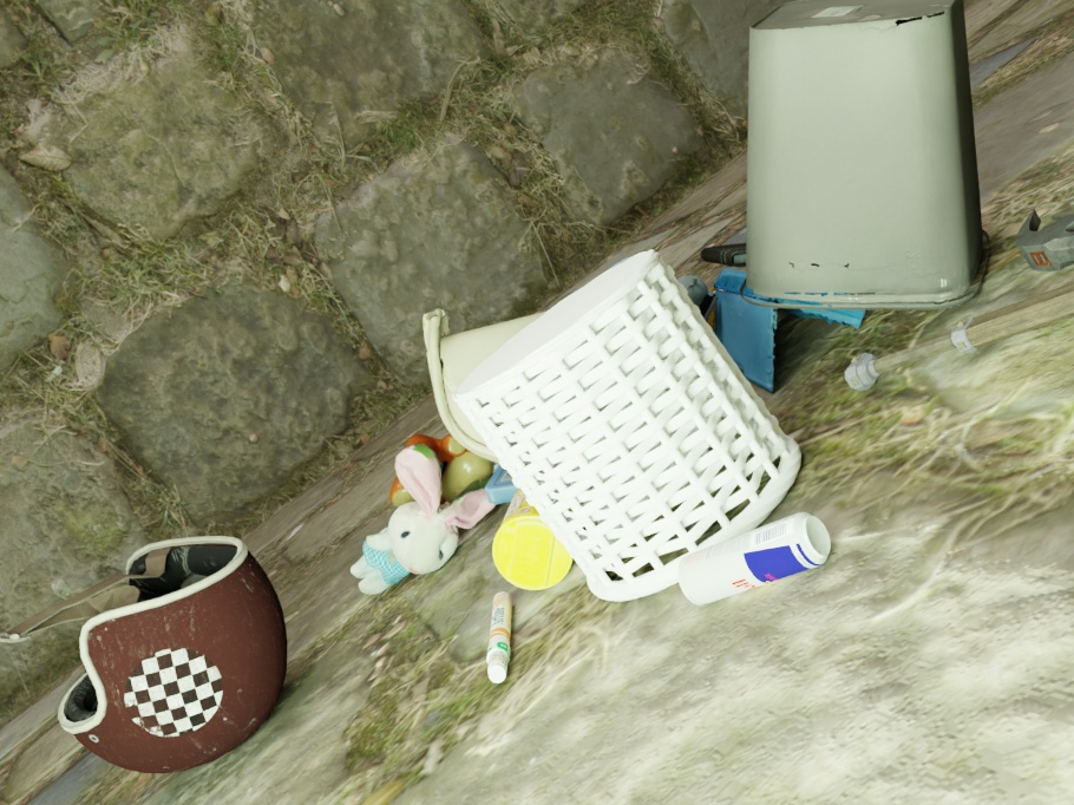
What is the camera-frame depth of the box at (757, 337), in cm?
108.1
